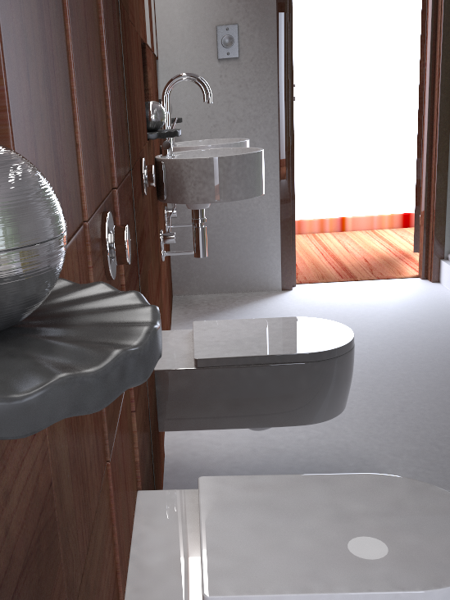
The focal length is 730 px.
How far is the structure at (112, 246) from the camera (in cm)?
103.0
